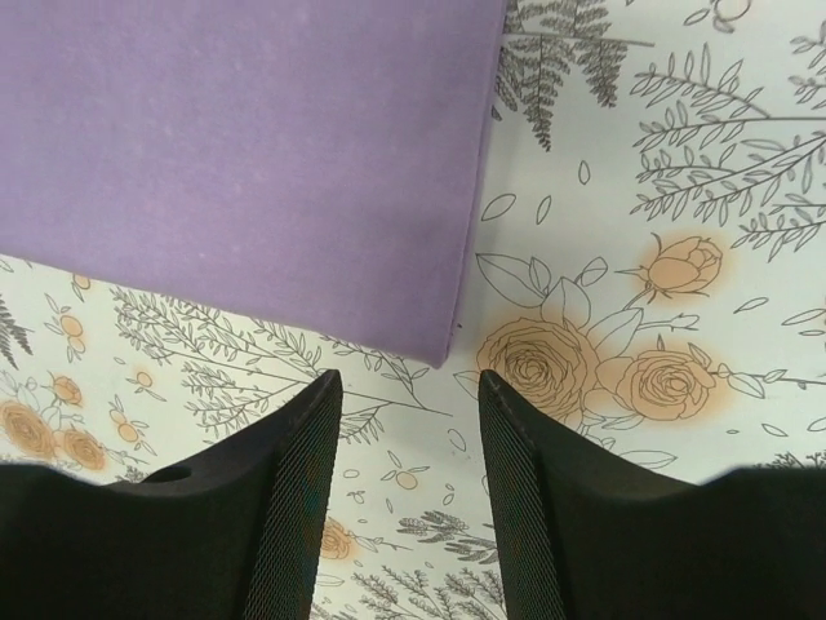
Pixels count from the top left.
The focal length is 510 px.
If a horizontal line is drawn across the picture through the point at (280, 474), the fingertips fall above it.
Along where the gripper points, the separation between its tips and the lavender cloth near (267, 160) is 0.07 m.
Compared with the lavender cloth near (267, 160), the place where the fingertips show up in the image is lower.
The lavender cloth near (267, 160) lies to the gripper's left.
